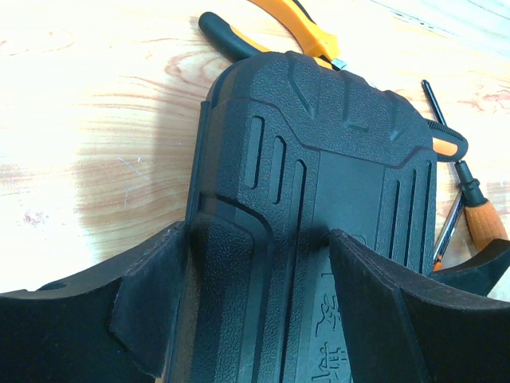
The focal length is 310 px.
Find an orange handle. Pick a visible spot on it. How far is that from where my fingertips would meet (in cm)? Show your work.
Where the fingertips would meet: at (258, 233), depth ~ 14.9 cm
Orange handle: at (486, 227), depth ~ 28.0 cm
Ahead = object depth - fingertip depth = 28.0 - 14.9 = 13.1 cm
Right of the fingertips ~ 20.7 cm
Down from the fingertips ~ 1.1 cm
Total distance = sqrt(ahead**2 + right**2 + down**2) = sqrt(13.1**2 + 20.7**2 + 1.1**2) = 24.5 cm
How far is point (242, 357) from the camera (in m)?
0.128
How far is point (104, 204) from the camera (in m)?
0.169
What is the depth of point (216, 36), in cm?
18.8
